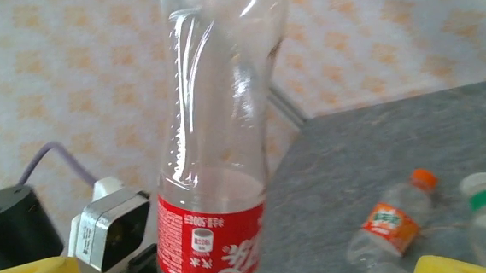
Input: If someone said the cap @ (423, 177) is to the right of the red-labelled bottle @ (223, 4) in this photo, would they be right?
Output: yes
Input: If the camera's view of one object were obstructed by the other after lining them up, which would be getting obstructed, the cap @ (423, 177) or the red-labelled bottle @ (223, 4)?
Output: the cap
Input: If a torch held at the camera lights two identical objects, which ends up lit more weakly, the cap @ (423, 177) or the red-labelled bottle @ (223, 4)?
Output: the cap
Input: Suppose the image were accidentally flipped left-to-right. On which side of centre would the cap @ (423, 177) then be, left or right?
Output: left
